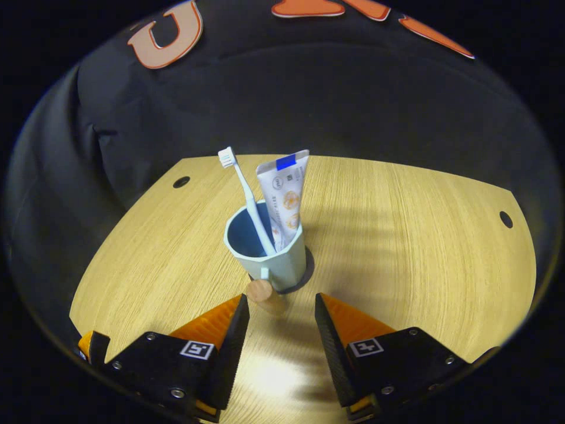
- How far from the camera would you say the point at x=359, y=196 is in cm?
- 32.5cm.
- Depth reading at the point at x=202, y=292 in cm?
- 23.2cm.
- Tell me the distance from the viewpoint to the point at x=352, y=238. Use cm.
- 26.4cm.
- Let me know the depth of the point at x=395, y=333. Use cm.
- 6.6cm.
